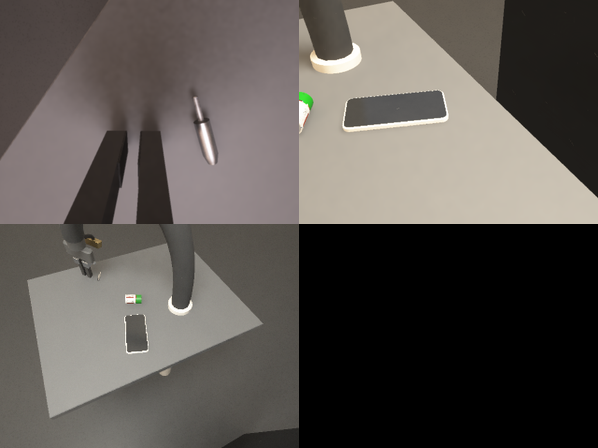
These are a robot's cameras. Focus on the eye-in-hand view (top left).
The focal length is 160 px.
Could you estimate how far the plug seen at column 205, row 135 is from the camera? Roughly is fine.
About 104mm from the camera.
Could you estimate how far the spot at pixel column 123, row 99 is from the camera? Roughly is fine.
About 117mm from the camera.
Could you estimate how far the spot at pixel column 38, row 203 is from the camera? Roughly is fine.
About 158mm from the camera.
